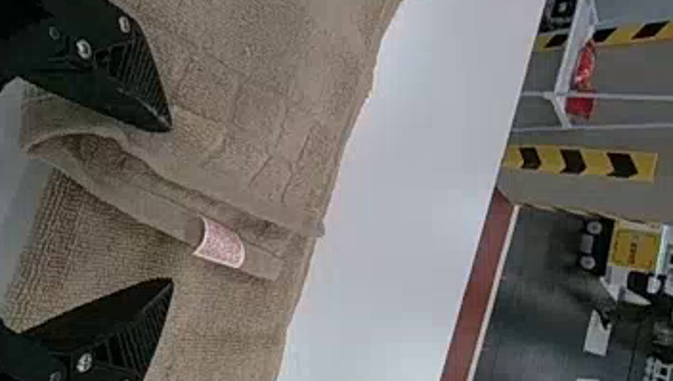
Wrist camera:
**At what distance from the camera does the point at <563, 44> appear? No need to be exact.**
213cm

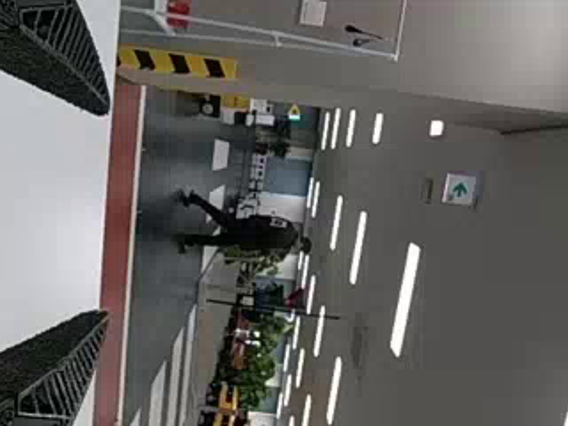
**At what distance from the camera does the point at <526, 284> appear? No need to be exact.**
244cm

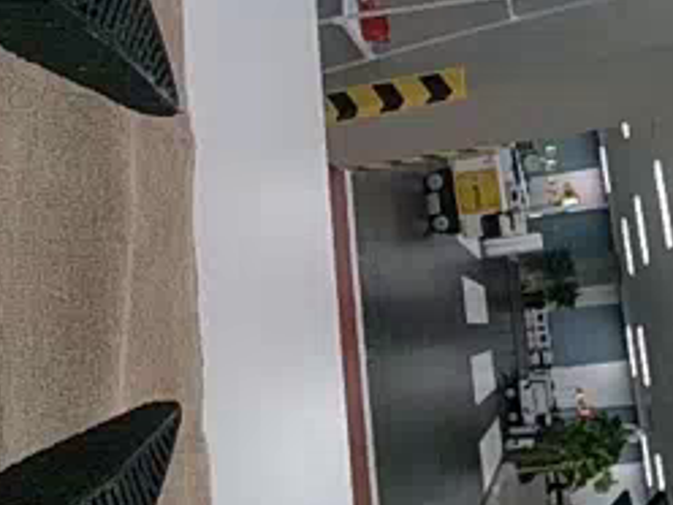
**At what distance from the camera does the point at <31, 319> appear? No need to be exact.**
26cm

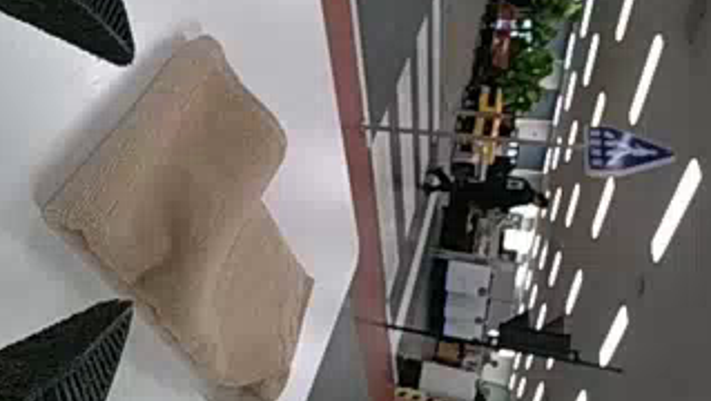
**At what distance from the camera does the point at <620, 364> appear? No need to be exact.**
573cm

